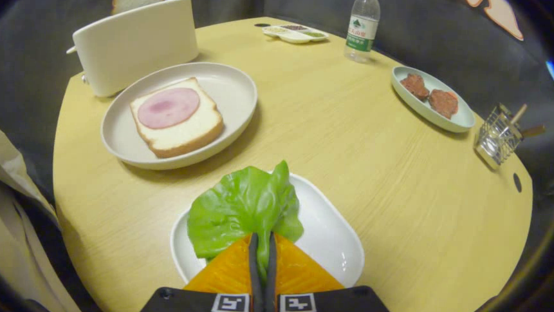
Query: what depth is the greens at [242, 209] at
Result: Approximately 145 millimeters.
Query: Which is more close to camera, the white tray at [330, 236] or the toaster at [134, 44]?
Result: The white tray is closer.
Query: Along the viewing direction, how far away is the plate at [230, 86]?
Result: 288 millimeters or so.
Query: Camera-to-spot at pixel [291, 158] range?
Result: Around 240 millimeters.
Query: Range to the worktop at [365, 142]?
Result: 263 millimeters from the camera.
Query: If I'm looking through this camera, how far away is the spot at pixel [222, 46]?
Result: The camera is 437 millimeters from the spot at pixel [222, 46].
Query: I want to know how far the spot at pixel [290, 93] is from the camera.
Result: About 319 millimeters from the camera.
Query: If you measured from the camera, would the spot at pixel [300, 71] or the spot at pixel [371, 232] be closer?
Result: The spot at pixel [371, 232], I think.
